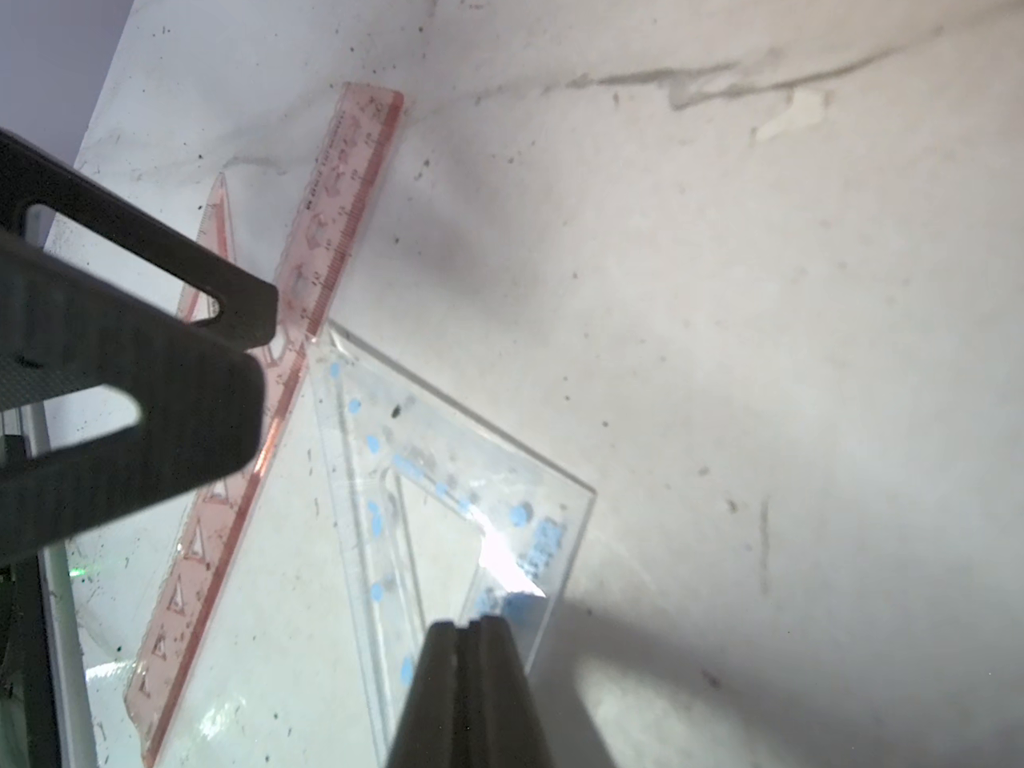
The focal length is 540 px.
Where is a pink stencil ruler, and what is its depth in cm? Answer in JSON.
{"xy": [363, 126], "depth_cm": 15.8}
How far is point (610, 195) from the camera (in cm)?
10.3
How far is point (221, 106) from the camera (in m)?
0.226
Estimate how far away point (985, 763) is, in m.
0.060
